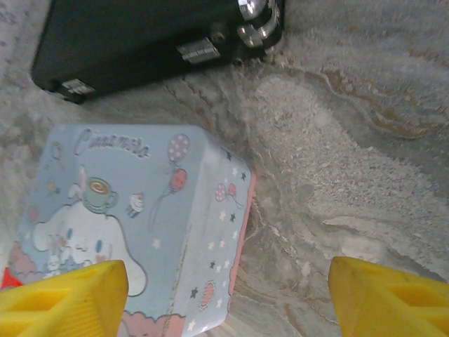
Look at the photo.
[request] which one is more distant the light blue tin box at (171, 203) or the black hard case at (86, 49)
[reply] black hard case
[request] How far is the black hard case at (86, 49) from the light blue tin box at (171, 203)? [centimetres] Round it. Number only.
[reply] 21
